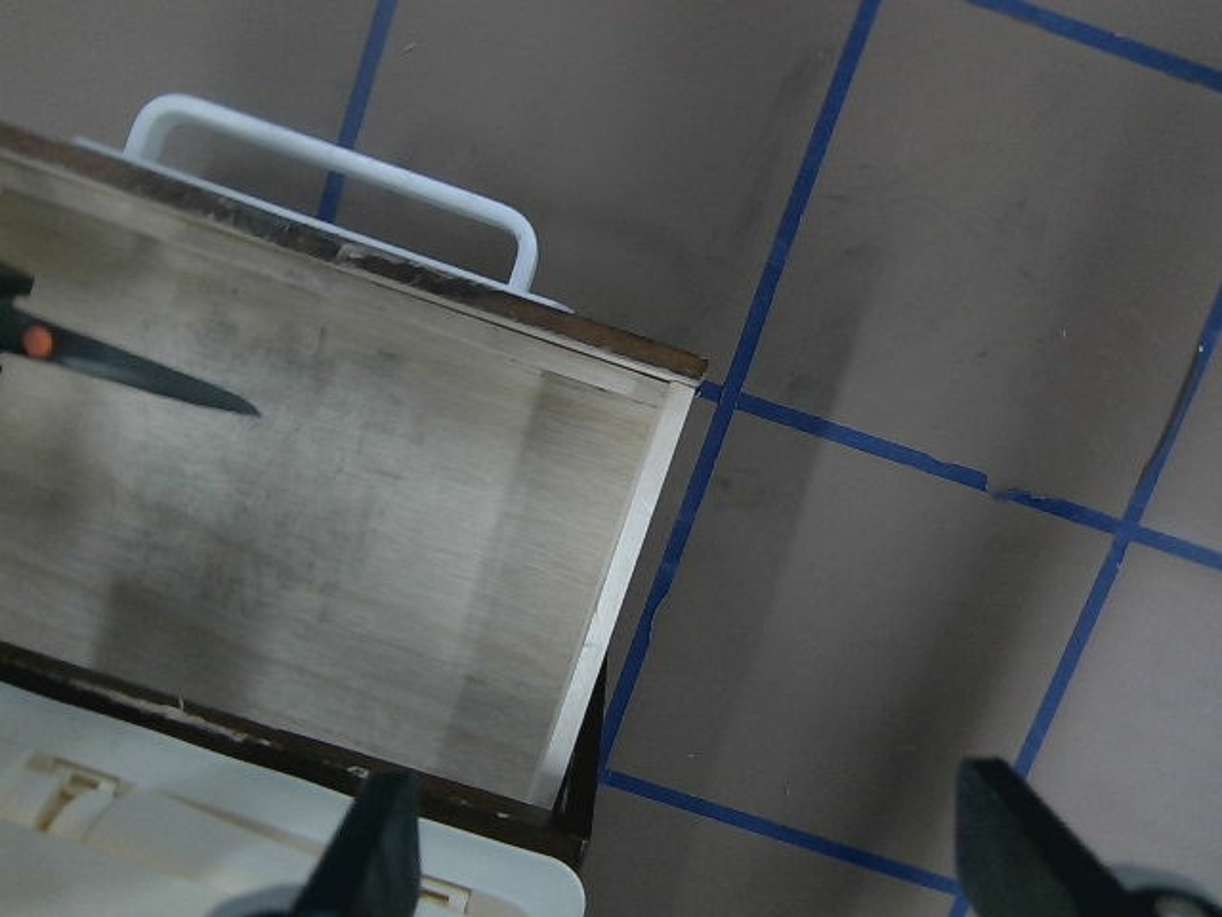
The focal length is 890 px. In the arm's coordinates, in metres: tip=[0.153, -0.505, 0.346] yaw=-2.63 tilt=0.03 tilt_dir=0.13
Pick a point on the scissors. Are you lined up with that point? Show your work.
Scissors: at (27, 335)
Spot straight below the gripper: (655, 504)
Gap right in the picture ≈ -0.221 m
Gap up in the picture ≈ 0.092 m
Picture right, in the arm's axes = (cos(yaw), sin(yaw)) = (cos(-2.63), sin(-2.63)) = (-0.872, -0.490)
Picture up, in the arm's axes = (-sin(yaw), cos(yaw)) = (0.490, -0.872)
Move = gap right × picture right + gap up × picture up = -0.221 × (-0.872, -0.490) + 0.092 × (0.490, -0.872) = (0.238, 0.028) m
New position = tip + move = (0.153, -0.505) + (0.238, 0.028) = (0.391, -0.477) m
Distance to move = √(0.238² + 0.028²) = 0.240 m
Lined up (within 0.02 m)? 0.240 ≥ 0.02, so no
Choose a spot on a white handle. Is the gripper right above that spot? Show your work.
White handle: at (172, 109)
Spot straight below the gripper: (655, 504)
Gap right in the picture ≈ -0.192 m
Gap up in the picture ≈ 0.182 m
Picture right, in the arm's axes = (cos(yaw), sin(yaw)) = (cos(-2.63), sin(-2.63)) = (-0.872, -0.490)
Picture up, in the arm's axes = (-sin(yaw), cos(yaw)) = (0.490, -0.872)
Move = gap right × picture right + gap up × picture up = -0.192 × (-0.872, -0.490) + 0.182 × (0.490, -0.872) = (0.257, -0.065) m
New position = tip + move = (0.153, -0.505) + (0.257, -0.065) = (0.410, -0.570) m
Distance to move = √(0.257² + (-0.065)²) = 0.265 m
Lined up (within 0.02 m)? 0.265 ≥ 0.02, so no
